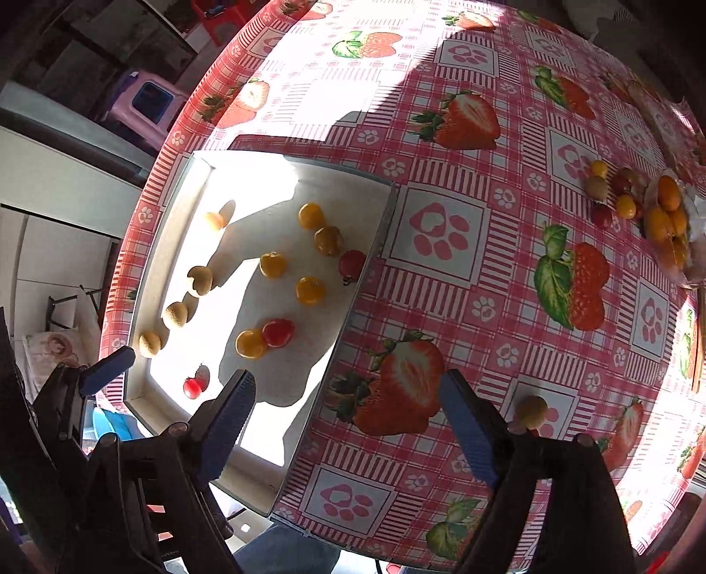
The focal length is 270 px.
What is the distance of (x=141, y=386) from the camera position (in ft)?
0.786

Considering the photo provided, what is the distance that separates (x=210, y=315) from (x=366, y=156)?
7.81 inches

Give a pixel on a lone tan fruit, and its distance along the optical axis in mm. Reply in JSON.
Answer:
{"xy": [533, 410], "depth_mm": 149}

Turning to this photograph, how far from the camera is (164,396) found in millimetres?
237

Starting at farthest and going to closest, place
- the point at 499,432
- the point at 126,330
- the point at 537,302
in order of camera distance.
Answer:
the point at 126,330, the point at 537,302, the point at 499,432

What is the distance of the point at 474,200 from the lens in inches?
7.40

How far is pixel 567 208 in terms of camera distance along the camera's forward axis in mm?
167

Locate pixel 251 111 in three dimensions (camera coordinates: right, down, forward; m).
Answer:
(-0.109, -0.219, 0.244)

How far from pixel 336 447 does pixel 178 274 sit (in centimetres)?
22.5

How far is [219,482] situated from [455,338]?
239mm

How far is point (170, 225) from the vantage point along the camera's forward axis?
226mm

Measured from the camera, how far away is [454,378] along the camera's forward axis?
97mm

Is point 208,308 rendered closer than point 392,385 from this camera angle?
No

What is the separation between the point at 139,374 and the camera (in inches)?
9.22

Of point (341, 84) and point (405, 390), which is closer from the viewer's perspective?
point (405, 390)

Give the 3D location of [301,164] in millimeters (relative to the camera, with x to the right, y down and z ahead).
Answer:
(-35, -106, 191)

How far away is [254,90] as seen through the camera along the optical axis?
245mm

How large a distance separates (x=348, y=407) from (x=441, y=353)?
0.081 m
